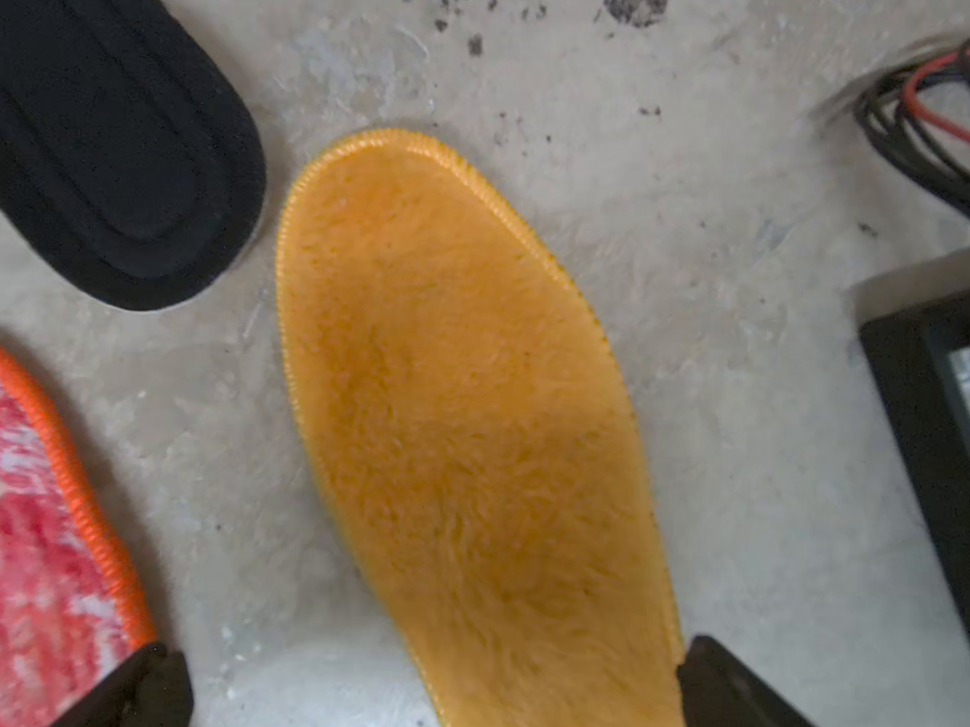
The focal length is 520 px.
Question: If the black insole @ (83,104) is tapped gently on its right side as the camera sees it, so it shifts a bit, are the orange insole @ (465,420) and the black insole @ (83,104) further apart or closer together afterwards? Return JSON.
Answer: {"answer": "further apart"}

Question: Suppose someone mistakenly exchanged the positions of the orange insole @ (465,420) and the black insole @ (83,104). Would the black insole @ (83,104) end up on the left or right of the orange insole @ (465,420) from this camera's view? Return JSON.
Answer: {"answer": "right"}

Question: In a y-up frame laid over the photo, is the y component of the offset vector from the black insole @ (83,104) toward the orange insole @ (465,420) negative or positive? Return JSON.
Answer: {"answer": "negative"}

